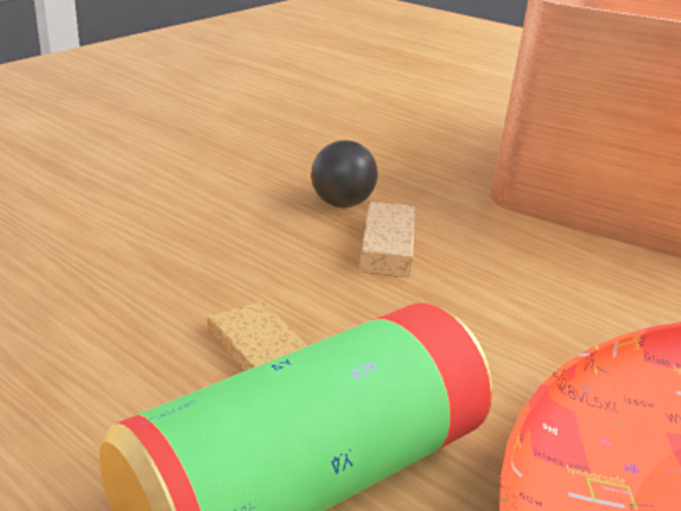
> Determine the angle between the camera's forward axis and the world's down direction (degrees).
60
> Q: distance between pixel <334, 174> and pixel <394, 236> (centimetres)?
6
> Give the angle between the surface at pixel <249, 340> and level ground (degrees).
0
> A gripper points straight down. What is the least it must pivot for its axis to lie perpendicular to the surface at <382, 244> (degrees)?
1
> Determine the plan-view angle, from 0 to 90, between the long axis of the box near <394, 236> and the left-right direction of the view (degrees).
84
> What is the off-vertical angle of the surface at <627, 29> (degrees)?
0
